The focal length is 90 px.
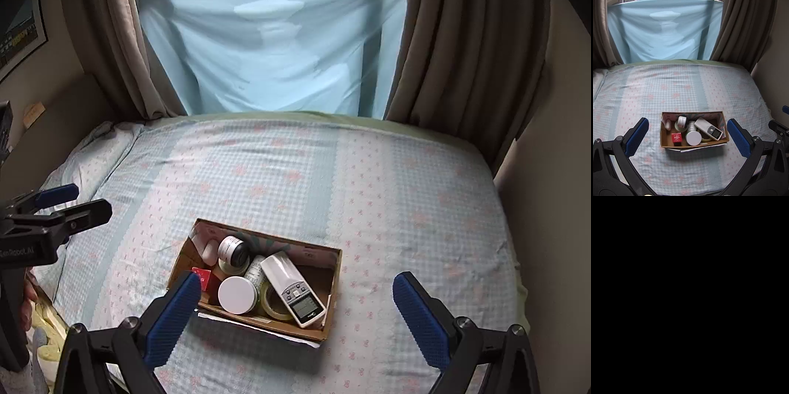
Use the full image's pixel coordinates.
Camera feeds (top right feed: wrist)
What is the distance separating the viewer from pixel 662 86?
2.230 feet

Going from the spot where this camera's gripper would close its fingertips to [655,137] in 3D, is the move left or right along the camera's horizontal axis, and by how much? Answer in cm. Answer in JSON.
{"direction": "left", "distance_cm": 18.9}

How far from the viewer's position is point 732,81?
804 mm

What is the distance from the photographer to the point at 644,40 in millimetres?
839

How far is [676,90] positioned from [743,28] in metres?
0.94

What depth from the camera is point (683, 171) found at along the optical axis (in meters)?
0.36

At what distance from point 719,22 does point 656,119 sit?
1.12m

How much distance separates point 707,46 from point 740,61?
465 mm

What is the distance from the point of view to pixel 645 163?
1.133 feet

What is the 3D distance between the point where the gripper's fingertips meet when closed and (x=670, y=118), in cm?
35.6

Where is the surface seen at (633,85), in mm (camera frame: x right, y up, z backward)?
(-455, 100, -629)

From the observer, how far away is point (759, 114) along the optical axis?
24.46 inches

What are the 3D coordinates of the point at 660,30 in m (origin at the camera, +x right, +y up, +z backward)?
(-0.339, 0.761, -0.782)

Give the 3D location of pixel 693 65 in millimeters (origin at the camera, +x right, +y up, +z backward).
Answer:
(23, 314, -871)

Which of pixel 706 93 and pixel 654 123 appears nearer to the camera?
pixel 654 123

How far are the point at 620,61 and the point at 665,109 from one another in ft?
3.24

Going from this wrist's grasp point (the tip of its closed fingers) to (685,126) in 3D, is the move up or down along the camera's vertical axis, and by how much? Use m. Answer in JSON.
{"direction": "down", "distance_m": 0.114}

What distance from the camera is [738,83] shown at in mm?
806

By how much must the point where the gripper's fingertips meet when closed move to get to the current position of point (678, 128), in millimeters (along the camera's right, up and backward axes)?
(-58, -126, -328)

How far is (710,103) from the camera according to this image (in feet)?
2.11

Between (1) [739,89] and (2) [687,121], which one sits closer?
(2) [687,121]

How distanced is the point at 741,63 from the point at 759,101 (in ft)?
2.01

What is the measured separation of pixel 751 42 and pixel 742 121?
925 millimetres

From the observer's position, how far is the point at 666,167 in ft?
1.18

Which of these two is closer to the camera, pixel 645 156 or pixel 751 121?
pixel 645 156
